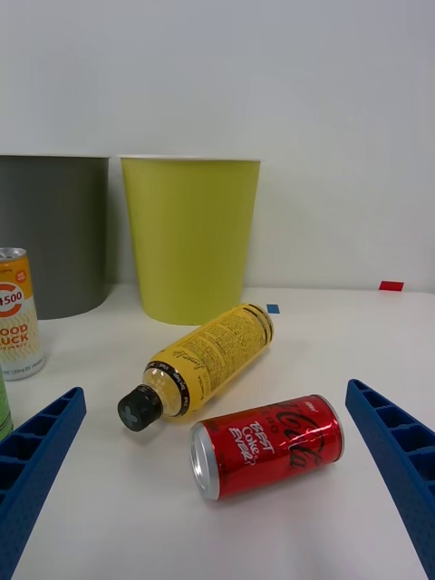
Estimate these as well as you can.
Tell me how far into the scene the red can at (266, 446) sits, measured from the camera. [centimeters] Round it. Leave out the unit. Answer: 24
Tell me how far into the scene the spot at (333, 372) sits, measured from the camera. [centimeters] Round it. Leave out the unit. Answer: 41
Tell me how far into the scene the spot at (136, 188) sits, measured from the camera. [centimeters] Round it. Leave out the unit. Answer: 46
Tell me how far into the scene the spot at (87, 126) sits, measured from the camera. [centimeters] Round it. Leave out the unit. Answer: 57
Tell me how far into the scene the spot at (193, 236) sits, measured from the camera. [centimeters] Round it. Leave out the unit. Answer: 46
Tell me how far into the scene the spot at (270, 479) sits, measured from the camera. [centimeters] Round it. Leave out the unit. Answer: 24
